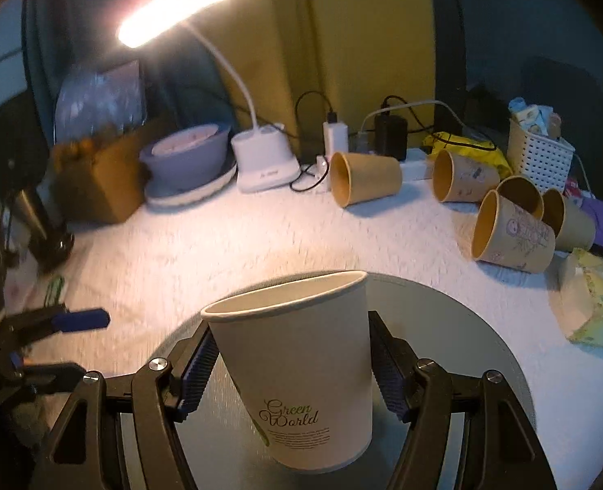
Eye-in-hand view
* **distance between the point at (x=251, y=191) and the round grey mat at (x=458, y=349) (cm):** 33
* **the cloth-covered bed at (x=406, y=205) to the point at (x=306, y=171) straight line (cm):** Not in this picture
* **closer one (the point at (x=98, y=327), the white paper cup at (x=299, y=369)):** white paper cup at (x=299, y=369)
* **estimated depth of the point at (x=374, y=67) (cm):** 29
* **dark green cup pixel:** No dark green cup in this image
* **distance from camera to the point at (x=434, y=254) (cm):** 23
